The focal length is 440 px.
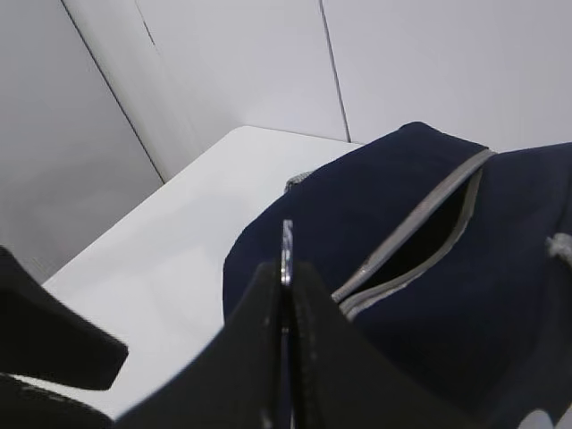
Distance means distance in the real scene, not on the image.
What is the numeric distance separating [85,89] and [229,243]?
680 mm

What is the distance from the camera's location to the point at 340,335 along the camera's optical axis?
81mm

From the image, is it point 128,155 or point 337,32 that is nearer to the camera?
point 337,32

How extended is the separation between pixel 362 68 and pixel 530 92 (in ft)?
0.710

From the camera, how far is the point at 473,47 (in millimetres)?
502

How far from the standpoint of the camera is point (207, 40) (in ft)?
2.594

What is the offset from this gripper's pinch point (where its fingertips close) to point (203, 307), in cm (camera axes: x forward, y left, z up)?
(39.6, 9.9, -10.3)

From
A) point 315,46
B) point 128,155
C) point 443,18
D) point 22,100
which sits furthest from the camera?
point 128,155

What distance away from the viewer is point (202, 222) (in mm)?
654

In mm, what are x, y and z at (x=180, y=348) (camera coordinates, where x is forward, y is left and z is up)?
(476, 116, -162)

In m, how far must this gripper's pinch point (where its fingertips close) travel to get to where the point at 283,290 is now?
0.020

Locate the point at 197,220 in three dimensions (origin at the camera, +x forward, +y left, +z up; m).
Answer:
(0.663, 0.138, -0.034)

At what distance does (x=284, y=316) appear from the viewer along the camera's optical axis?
0.340ft

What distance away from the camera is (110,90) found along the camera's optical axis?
1.099 meters

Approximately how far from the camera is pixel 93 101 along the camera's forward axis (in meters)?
1.068

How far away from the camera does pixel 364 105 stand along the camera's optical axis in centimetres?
65.7

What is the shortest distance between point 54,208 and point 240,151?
0.531 m

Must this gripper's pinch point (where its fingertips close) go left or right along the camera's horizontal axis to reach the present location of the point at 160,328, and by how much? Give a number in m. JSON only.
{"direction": "left", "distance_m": 0.146}

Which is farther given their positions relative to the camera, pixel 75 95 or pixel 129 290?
pixel 75 95

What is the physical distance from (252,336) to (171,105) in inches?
39.08

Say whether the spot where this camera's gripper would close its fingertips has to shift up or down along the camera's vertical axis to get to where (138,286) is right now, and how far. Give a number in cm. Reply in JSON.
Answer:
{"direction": "down", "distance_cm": 9.0}

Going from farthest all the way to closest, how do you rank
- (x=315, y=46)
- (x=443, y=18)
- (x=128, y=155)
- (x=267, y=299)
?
(x=128, y=155) > (x=315, y=46) > (x=443, y=18) > (x=267, y=299)

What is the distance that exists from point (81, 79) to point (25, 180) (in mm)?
265

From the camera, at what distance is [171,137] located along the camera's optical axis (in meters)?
1.105

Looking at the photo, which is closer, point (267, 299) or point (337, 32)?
point (267, 299)

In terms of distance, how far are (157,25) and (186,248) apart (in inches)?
19.13

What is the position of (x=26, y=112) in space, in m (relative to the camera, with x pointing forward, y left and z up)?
(0.945, 0.559, 0.184)
